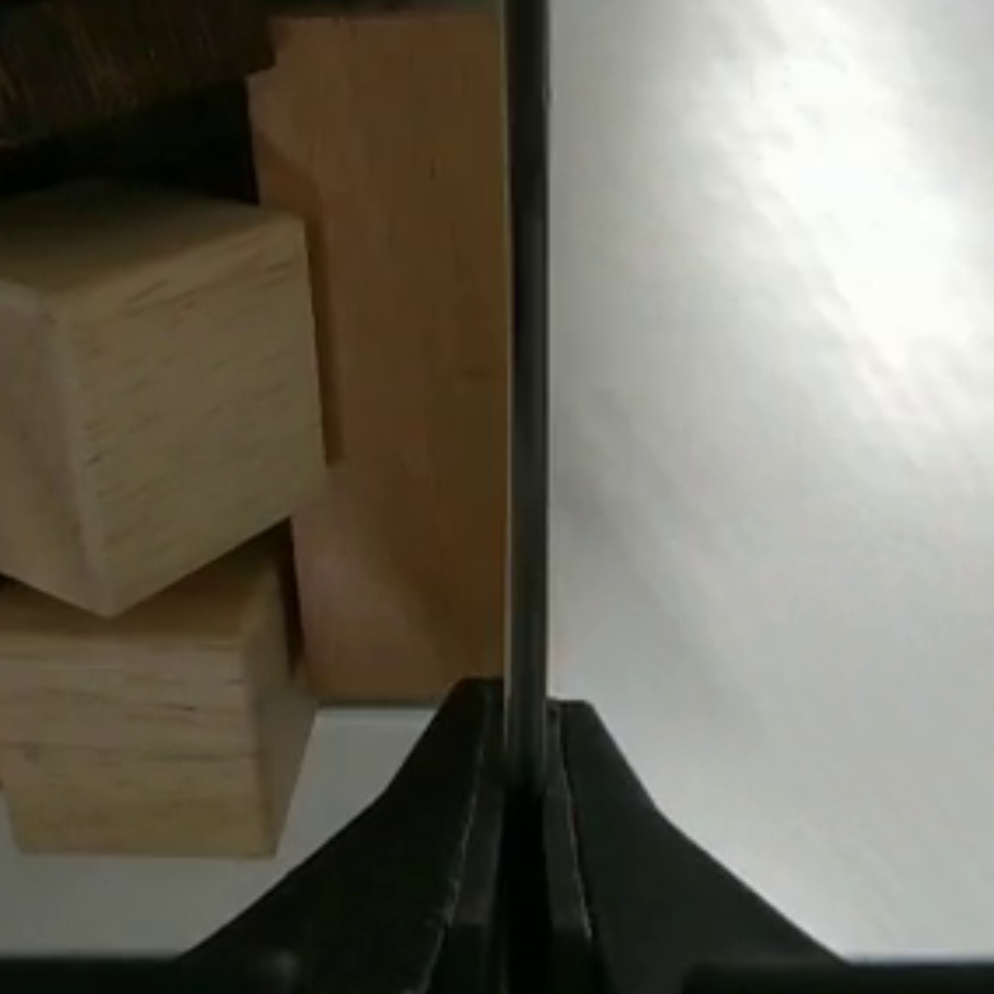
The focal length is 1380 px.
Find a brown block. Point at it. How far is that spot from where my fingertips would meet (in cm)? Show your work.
Where the fingertips would meet: at (514, 718), depth ≈ 14.9 cm
Brown block: at (99, 344), depth ≈ 10.9 cm
Forward = object depth − fingertip depth = 10.9 − 14.9 = -4.0 cm
Right of the fingertips ≈ -3.2 cm
Down from the fingertips ≈ -3.5 cm
Total distance = √(forward² + right² + down²) = √((-4.0)² + (-3.2)² + (-3.5)²) = 6.2 cm
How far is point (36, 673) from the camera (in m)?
0.13
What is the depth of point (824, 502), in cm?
16.7
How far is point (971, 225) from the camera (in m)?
0.15
